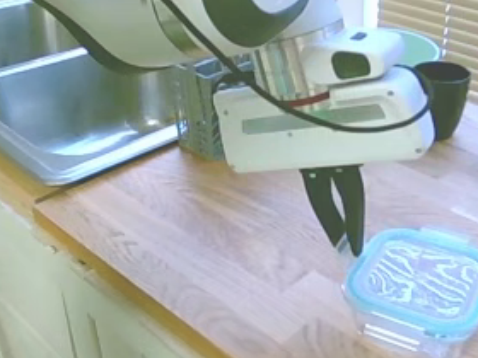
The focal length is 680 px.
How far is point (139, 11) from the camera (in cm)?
48.4
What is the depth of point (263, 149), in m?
0.630
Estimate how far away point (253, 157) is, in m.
0.639
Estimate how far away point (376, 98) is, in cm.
55.8
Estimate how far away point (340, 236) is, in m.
0.643
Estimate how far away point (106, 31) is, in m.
0.510
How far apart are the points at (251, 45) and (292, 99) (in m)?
0.111
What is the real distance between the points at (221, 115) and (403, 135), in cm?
17.8
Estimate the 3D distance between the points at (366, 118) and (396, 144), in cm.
3.4
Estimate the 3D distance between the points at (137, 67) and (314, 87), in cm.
14.4
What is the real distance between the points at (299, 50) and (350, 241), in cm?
19.6
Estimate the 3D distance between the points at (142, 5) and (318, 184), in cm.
23.7
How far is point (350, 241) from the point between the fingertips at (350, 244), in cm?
1.6
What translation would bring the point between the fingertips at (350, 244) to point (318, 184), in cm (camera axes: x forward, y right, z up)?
-2.7, -3.2, 5.9
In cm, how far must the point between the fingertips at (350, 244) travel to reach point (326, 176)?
7.7
